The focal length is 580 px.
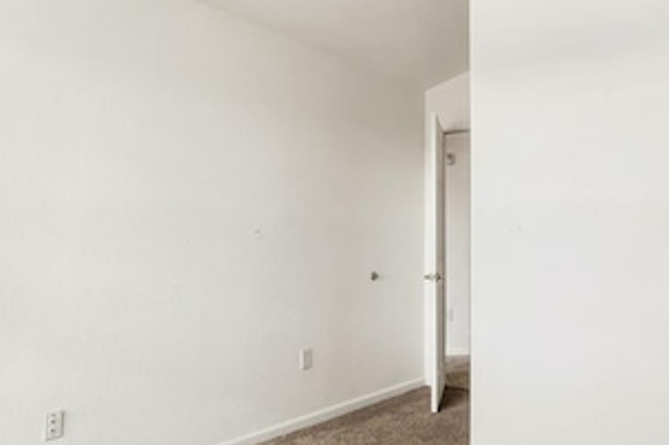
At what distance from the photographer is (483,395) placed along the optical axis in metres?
2.42

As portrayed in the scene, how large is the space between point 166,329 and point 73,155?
0.86 m

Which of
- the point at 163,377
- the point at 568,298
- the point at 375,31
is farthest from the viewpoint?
the point at 375,31

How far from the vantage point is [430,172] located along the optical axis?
12.4 feet

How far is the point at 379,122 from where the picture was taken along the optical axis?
397 centimetres

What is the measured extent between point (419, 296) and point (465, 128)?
1394mm

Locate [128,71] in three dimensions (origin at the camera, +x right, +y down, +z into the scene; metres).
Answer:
(-0.90, -0.66, 2.63)

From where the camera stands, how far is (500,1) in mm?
2454

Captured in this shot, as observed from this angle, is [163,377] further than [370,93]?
No

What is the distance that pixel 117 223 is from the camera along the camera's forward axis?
257 cm

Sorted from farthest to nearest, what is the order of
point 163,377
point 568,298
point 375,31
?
point 375,31 > point 163,377 > point 568,298

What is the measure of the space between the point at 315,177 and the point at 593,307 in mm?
1812

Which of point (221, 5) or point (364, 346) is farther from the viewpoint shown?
point (364, 346)

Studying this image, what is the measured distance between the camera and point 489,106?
2.47m

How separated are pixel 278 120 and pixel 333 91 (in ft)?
1.74

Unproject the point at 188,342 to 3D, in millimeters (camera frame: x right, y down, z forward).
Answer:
(-694, 581, 2794)

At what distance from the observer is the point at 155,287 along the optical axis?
8.81ft

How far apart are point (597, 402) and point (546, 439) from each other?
0.27 m

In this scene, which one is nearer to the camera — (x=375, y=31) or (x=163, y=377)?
(x=163, y=377)

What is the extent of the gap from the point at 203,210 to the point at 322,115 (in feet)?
3.43

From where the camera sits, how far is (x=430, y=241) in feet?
11.8

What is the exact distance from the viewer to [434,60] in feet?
12.8

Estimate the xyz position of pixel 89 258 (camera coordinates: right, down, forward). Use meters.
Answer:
(-1.02, 0.16, 2.47)
